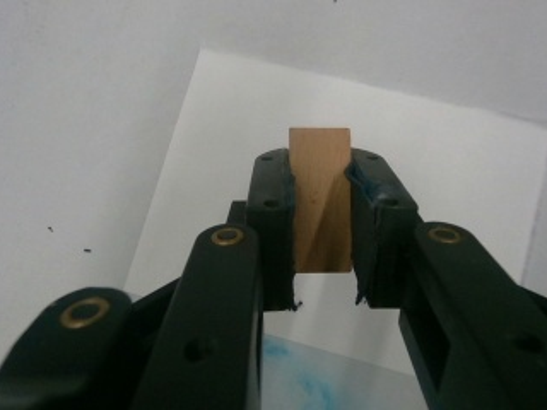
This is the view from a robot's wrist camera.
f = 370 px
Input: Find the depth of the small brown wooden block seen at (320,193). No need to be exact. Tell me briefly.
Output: It's 10 cm away.
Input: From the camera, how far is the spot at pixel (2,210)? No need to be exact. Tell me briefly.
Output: It's roughly 16 cm from the lens.
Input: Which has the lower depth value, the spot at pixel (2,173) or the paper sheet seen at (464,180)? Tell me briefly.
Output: Should be the paper sheet seen at (464,180).
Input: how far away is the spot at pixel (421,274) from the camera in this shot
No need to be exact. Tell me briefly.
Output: 7 cm or so.
